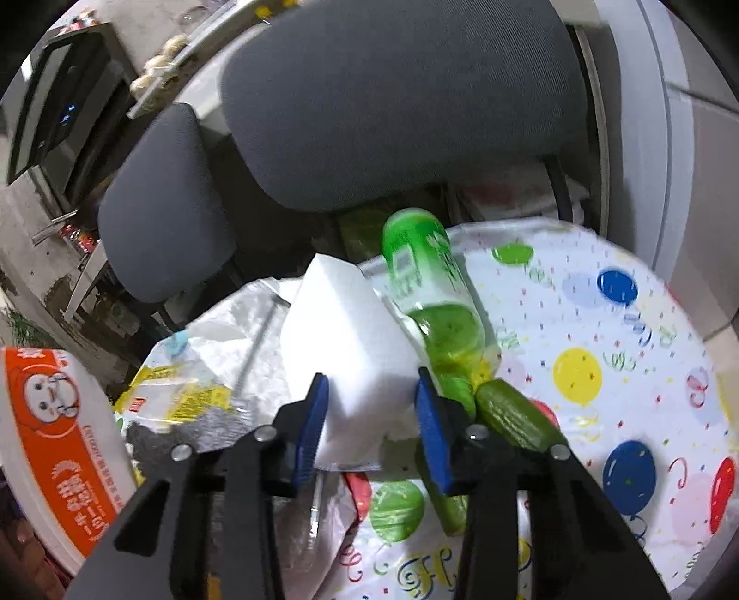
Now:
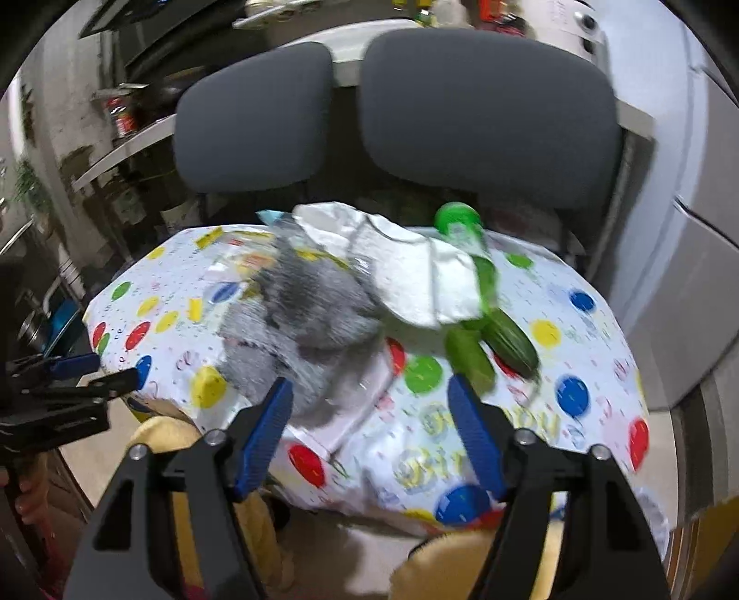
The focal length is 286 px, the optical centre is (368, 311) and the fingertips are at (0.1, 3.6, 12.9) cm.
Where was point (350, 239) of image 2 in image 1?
[254, 347]
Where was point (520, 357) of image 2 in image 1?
[530, 447]
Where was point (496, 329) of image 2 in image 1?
[489, 409]
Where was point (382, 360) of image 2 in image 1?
[335, 506]
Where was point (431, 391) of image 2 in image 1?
[408, 534]
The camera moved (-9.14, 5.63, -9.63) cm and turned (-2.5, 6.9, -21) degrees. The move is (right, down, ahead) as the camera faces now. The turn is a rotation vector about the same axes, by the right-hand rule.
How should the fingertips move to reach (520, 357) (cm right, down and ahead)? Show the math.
Match in image 1: (530, 447)
Lens distortion: too large to triangulate
Depth ~ 22.2 cm
Right of the camera ~ 13.3 cm
Down from the camera ~ 4.0 cm
From the fingertips = (right, down, depth) - fingertips = (13.3, 4.0, 22.2) - (0.1, 3.6, 12.9) = (13.2, 0.4, 9.3) cm
If I closed now, would that point be between the fingertips? no
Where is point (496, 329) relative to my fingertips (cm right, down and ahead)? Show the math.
Match in image 1: (489, 409)
Lens distortion: too large to triangulate
Depth ~ 24.5 cm
Right of the camera ~ 11.8 cm
Down from the camera ~ 1.6 cm
From the fingertips = (right, down, depth) - fingertips = (11.8, 1.6, 24.5) - (0.1, 3.6, 12.9) = (11.7, -2.0, 11.6) cm
If I closed now, would that point be between the fingertips? no
